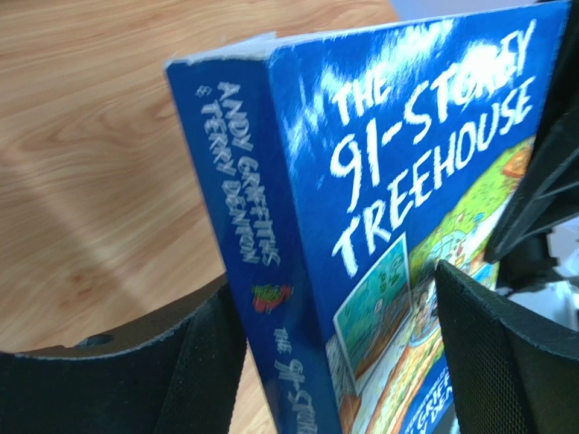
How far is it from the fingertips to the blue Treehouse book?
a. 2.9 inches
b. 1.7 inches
a
